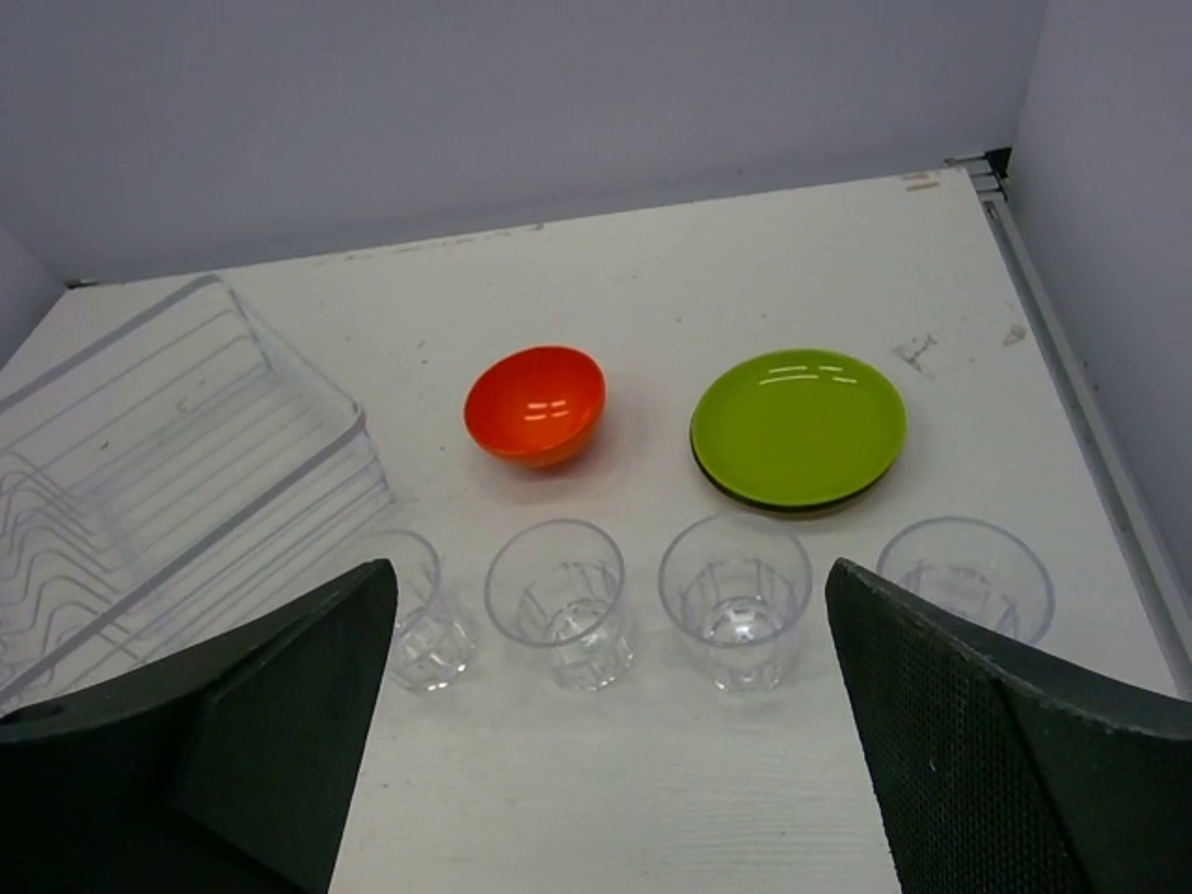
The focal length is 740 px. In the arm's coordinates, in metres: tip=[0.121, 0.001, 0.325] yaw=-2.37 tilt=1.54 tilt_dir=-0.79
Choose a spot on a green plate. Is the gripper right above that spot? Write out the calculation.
Green plate: pixel (796, 429)
Spot straight below the gripper: (735, 844)
Offset right in the image ≈ 0.074 m
Offset up in the image ≈ 0.277 m
Image right, in the arm's axes = (cos(yaw), sin(yaw)) = (cos(-2.37), sin(-2.37)) = (-0.717, -0.697)
Image up, in the arm's axes = (-sin(yaw), cos(yaw)) = (0.697, -0.717)
Move = offset right · image right + offset up · image up = 0.074 · (-0.717, -0.697) + 0.277 · (0.697, -0.717) = (0.140, -0.250) m
New position = tip + move = (0.121, 0.001) + (0.140, -0.250) = (0.261, -0.249) m
Length of the move = √(0.140² + (-0.250)²) = 0.287 m
Lined up (within 0.02 m)? 0.287 ≥ 0.02, so no
